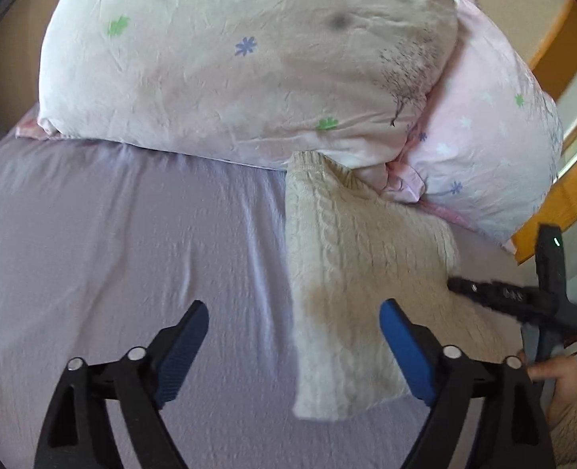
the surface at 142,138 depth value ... 28 cm
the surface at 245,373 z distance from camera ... 19 cm
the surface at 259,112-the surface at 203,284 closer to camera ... the surface at 203,284
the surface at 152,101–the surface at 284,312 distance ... 30 cm
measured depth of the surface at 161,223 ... 24 cm
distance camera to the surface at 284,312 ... 23 cm
